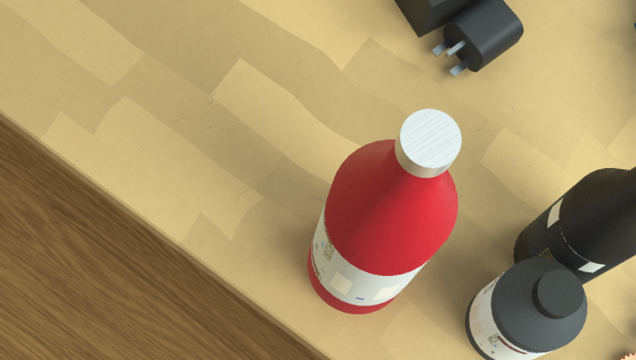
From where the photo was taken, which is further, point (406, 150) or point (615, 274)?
point (615, 274)

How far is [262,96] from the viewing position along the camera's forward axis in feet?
2.68

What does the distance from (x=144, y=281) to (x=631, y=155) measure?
2.693 ft

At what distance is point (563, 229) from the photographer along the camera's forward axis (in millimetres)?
681

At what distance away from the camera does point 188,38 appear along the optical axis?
2.712 ft

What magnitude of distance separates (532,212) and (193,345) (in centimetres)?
74.8

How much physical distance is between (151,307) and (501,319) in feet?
2.79

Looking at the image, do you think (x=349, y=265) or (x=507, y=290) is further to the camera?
(x=507, y=290)

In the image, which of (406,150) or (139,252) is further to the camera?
(139,252)

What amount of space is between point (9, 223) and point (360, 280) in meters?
0.94

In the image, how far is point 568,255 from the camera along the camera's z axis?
695 millimetres

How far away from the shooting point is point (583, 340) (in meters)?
0.78

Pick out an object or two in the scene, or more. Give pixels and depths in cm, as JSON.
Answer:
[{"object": "bottle", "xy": [526, 311], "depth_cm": 67.0}]

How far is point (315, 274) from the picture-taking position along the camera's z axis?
74.4 centimetres

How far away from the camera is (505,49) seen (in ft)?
2.71

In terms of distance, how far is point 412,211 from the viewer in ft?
1.84

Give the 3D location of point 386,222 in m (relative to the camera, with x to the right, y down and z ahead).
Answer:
(0.038, 0.023, 0.570)

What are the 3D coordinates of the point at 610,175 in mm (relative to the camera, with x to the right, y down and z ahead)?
(182, -3, 645)
